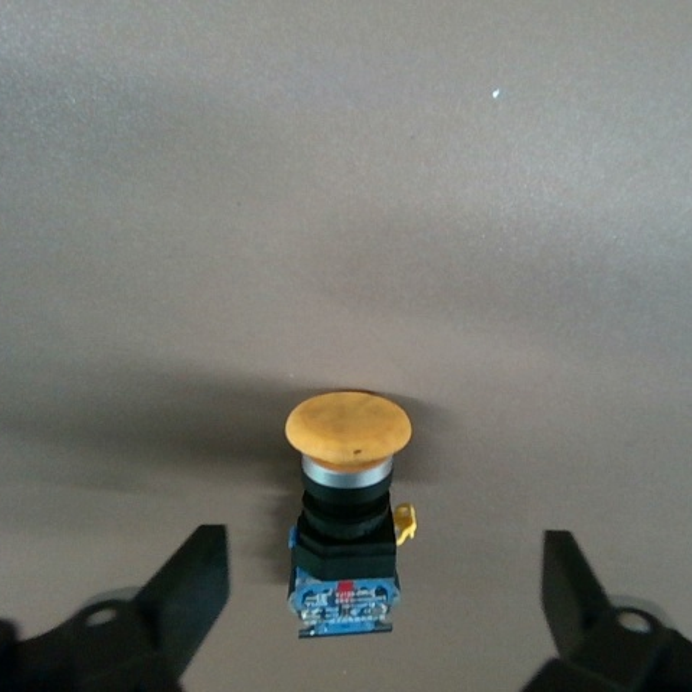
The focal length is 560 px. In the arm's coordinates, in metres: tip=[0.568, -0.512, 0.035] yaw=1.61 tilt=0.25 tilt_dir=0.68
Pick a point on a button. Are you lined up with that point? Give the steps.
Button: at (348, 528)
Spot straight below the gripper: (381, 534)
Error right in the image ≈ -0.011 m
Error up in the image ≈ 0.003 m
Image right, in the arm's axes = (cos(yaw), sin(yaw)) = (cos(1.61), sin(1.61)) = (-0.039, 0.999)
Image up, in the arm's axes = (-sin(yaw), cos(yaw)) = (-0.999, -0.039)
Move = error right * image right + error up * image up = -0.011 * (-0.039, 0.999) + 0.003 * (-0.999, -0.039) = (-0.003, -0.011) m
New position = tip + move = (0.568, -0.512) + (-0.003, -0.011) = (0.565, -0.523) m
Distance to move = sqrt((-0.003)^2 + (-0.011)^2) = 0.011 m
Lined up (within 0.02 m)? 0.011 < 0.02, so yes
